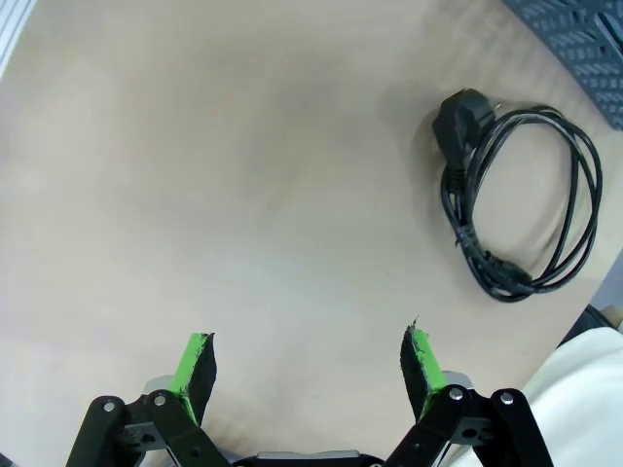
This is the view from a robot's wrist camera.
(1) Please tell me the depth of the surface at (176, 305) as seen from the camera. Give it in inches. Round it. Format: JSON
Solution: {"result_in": 10}
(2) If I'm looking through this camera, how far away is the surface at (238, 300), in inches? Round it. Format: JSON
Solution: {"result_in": 10}
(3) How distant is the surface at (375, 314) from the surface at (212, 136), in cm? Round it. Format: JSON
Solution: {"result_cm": 18}
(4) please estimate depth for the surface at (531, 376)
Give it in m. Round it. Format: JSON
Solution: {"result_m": 0.31}
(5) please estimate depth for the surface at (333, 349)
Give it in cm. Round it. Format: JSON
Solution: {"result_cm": 28}
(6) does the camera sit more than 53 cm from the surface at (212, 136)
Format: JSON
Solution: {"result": false}
